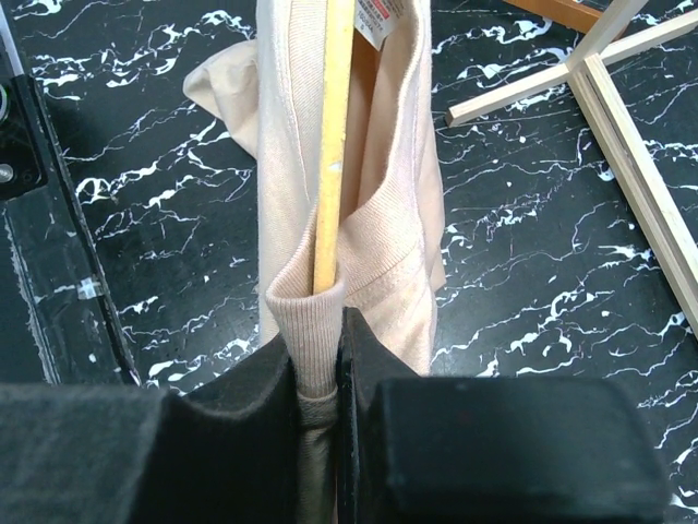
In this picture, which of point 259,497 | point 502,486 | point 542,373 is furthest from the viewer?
point 542,373

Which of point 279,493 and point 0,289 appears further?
point 0,289

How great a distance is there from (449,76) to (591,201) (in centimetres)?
19.1

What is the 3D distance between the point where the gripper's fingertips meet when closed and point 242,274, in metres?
0.29

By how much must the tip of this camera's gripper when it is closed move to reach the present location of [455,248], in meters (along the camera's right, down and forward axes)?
(0.112, -0.034, 0.273)

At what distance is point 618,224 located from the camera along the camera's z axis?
0.42 m

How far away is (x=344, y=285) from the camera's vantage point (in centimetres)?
10.9

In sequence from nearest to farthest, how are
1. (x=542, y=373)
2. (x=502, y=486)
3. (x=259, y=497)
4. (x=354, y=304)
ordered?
(x=502, y=486) < (x=259, y=497) < (x=354, y=304) < (x=542, y=373)

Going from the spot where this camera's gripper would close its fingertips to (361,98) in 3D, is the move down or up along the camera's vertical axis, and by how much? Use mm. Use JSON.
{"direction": "up", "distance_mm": 84}

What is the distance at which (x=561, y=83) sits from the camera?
1.432 feet

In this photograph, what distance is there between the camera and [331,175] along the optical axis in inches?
4.00

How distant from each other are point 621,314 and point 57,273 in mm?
563

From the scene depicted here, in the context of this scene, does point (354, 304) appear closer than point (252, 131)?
Yes

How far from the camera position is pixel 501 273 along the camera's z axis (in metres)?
0.42

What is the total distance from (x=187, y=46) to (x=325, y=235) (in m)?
0.45

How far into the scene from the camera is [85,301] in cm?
43.0

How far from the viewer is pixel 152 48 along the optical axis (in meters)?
0.46

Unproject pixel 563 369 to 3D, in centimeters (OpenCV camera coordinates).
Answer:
(20.4, 9.9, 40.7)

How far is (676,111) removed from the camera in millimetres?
431

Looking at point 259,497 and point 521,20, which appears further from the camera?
point 521,20

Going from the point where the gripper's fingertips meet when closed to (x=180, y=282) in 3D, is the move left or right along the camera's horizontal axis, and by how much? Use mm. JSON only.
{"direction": "left", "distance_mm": 161}

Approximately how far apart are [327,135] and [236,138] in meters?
0.36

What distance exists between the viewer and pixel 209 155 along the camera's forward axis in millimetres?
441

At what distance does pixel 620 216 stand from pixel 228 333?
15.88 inches

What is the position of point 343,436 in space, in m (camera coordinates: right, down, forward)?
(-0.002, 0.043, 0.109)

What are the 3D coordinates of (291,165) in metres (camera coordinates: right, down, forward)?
(-0.021, -0.036, 0.152)

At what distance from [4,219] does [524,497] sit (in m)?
0.56
